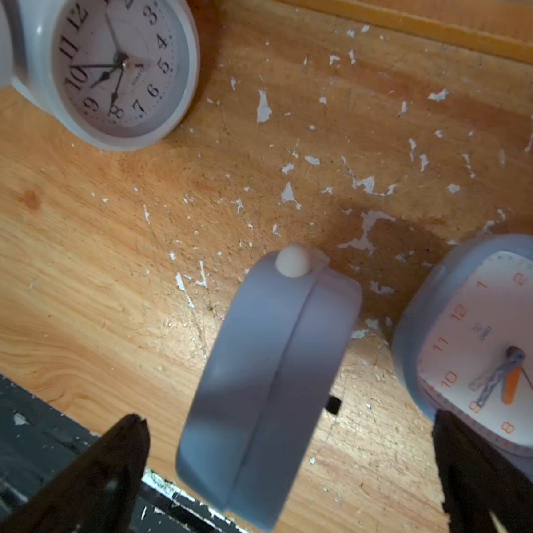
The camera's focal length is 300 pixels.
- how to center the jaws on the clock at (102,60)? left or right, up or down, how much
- Left by 9 cm, up by 10 cm
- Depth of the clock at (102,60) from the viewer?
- Roughly 14 cm
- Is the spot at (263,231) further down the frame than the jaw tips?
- No
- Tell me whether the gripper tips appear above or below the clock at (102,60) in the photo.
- Below
